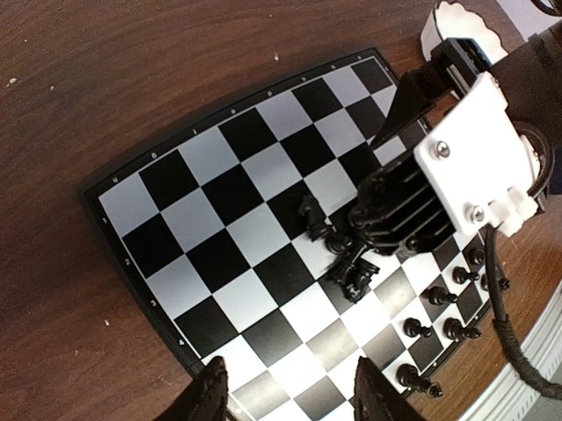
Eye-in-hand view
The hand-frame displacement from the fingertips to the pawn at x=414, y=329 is 97 mm to the right, 78 mm down and 92 mm forward.
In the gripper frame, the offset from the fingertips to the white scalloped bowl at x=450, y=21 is 191 mm to the right, 195 mm up and 282 mm forward.
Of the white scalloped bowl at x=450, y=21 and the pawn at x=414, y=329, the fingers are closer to the pawn.
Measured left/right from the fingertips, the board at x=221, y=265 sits 45 mm to the left.
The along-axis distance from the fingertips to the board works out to 94 mm.
